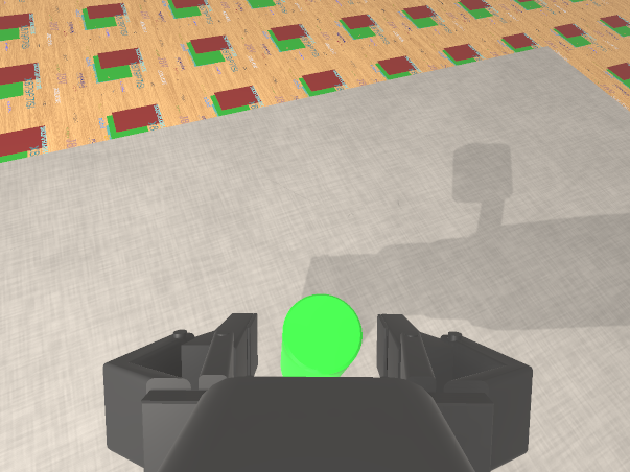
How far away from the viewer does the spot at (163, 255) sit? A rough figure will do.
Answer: 0.3 meters
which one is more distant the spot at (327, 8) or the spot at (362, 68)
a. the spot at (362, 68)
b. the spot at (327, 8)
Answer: b
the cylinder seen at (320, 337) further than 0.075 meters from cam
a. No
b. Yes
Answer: b
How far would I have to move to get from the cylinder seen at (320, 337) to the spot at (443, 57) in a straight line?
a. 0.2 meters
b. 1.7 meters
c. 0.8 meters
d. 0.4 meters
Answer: b
